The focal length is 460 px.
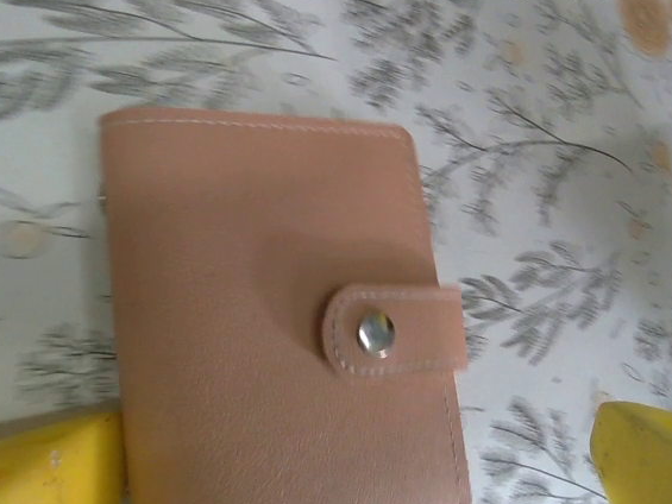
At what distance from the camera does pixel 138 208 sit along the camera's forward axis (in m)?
0.092

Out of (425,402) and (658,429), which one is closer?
(658,429)

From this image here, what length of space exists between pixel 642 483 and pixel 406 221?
0.072 metres

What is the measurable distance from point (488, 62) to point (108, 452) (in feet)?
0.524

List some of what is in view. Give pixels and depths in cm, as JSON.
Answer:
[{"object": "card holder", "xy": [265, 333], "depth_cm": 9.7}]

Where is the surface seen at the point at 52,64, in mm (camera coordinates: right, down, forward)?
(-61, -41, 102)

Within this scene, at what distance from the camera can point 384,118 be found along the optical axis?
5.45 inches

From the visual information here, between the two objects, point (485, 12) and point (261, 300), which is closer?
point (261, 300)

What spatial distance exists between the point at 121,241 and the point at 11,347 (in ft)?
0.100

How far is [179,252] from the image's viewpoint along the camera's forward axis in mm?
93

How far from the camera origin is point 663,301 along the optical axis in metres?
0.189

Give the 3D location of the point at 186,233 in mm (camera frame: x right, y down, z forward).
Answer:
(-30, -4, 94)

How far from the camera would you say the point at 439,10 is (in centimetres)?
15.3

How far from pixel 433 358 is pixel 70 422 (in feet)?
0.250

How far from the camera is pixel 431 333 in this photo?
0.109m

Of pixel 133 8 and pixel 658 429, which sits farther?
pixel 133 8

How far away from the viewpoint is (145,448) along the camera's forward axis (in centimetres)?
8.9

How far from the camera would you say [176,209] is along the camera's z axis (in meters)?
0.094
